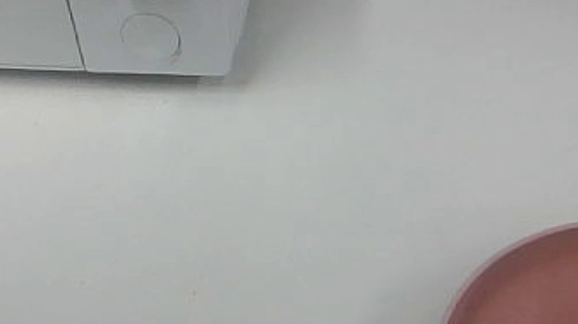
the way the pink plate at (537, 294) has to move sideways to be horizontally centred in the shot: left.
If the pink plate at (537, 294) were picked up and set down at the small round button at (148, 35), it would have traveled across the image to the left.
